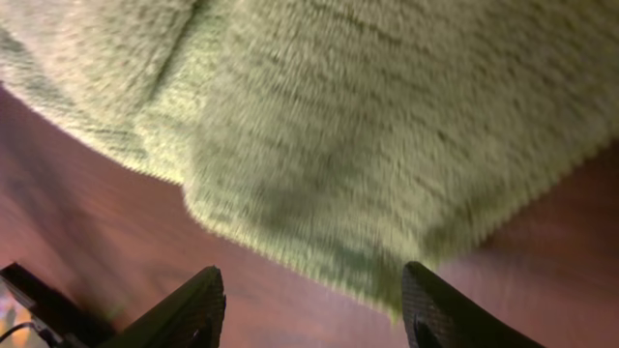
How much lateral travel brings the tool tip in line with the cloth at x=358, y=125 in inches? Reply in plain English. Answer: Roughly 0.6 inches to the right.
How far forward must the end effector still travel before its fingertips draw even with the cloth at x=358, y=125 in inches? Reply in plain English. Answer: About 0.7 inches along the axis.
